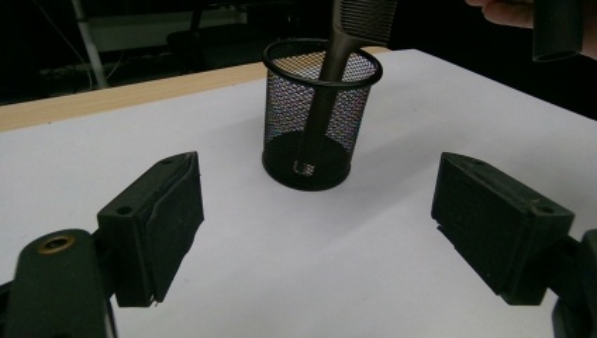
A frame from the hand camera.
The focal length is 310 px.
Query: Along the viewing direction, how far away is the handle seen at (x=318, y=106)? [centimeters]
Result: 20.9 centimeters
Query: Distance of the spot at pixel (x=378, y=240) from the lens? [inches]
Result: 8.9 inches
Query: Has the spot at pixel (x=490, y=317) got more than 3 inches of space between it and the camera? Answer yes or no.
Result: yes
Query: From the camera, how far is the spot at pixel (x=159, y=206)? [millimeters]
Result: 74 millimeters
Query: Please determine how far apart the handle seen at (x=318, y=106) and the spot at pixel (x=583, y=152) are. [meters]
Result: 0.354 meters
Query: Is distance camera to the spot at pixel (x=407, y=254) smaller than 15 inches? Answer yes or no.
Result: yes
